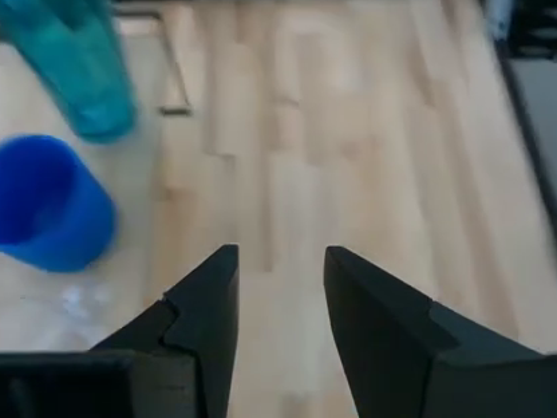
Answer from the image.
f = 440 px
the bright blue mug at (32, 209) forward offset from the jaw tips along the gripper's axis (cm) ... 22.8
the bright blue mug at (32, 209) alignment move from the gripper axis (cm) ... 18.3 to the left and 8.1 down
